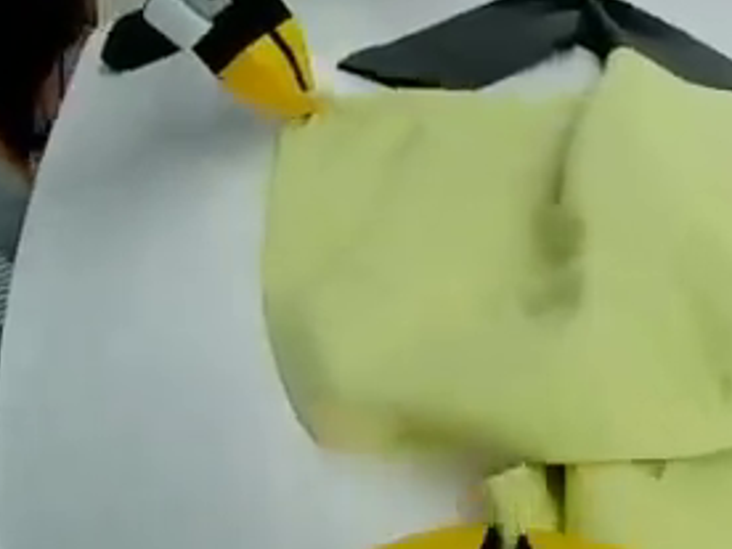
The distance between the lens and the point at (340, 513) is 15.0 centimetres.
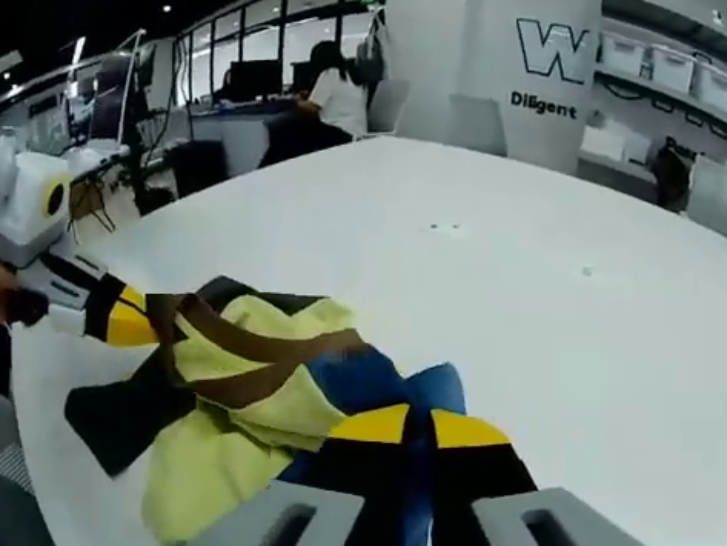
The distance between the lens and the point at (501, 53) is 188.8 centimetres.
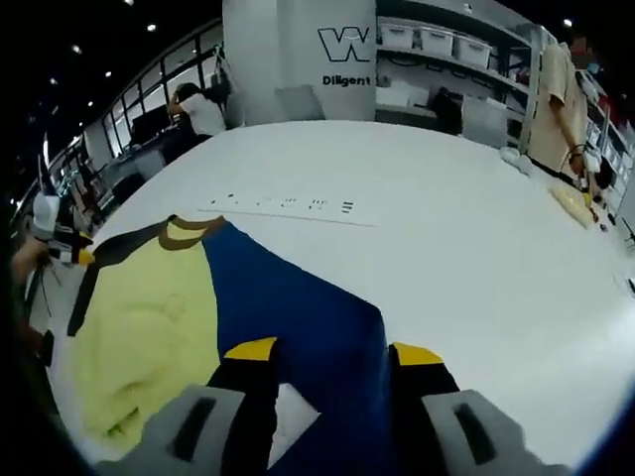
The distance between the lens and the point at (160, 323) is 15.8 centimetres.
